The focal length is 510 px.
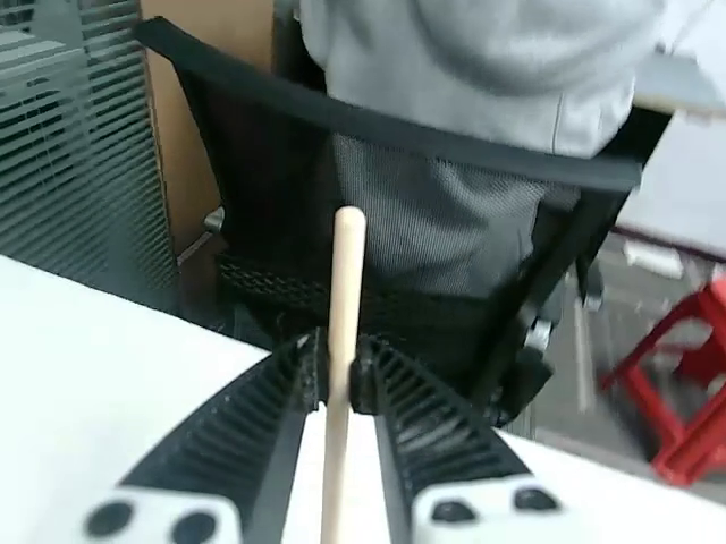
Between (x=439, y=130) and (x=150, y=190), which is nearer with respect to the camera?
(x=439, y=130)

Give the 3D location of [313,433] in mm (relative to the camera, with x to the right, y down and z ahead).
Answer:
(-44, 118, 375)

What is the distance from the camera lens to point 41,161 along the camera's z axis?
32.11 inches

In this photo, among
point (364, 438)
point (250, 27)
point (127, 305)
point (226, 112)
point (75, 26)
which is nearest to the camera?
point (364, 438)

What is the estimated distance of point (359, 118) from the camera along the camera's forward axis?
16.44 inches

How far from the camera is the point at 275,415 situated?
0.101m

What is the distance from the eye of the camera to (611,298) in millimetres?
1674

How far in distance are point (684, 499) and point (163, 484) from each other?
421 mm

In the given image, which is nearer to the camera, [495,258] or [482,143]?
[482,143]

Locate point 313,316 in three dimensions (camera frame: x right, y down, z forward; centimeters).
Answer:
(-8.2, 6.1, 70.1)

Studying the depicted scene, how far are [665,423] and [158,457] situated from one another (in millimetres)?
1331

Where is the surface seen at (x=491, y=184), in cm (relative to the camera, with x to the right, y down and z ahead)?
(10.8, -8.1, 46.8)

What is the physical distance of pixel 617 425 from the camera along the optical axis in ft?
4.185

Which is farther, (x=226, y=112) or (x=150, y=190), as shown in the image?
(x=150, y=190)

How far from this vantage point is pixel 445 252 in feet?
1.868

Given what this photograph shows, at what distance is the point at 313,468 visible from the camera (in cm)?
36.0

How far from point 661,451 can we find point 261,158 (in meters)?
1.132

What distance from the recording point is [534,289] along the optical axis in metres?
0.569

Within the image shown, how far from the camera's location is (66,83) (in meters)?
0.815

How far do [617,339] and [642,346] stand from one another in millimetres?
266

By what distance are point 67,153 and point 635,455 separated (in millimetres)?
1345

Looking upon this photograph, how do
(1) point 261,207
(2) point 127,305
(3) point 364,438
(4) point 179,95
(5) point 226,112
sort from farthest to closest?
(4) point 179,95 → (1) point 261,207 → (5) point 226,112 → (2) point 127,305 → (3) point 364,438

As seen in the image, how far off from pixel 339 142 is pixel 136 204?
0.698 metres
